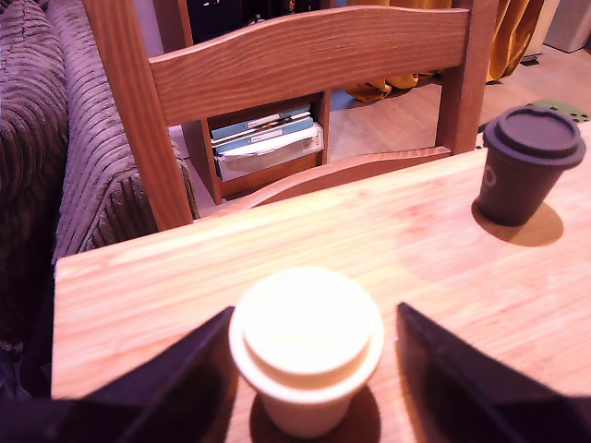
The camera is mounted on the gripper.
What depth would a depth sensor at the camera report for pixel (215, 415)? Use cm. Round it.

11cm

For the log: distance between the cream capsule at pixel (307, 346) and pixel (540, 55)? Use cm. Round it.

241cm

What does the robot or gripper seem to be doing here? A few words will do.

Grasping or releasing a small pale object

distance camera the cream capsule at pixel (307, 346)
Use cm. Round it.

9cm

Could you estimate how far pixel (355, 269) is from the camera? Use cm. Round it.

17cm

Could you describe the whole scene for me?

A dark gripper is at the bottom of the view, with a small pale, capsule-like object between its blurry fingers above a light wooden table. A dark lidded cup stands at the far right of the table, and a wooden chair is behind it. Further back there is ribbed grey-purple upholstery on the left, a wooden shelf unit holding papers or books, and some golden-yellow fabric.

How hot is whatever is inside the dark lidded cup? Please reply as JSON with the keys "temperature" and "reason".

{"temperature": null, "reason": "The photo can't show temperature, and the lid hides whatever may be inside the cup."}

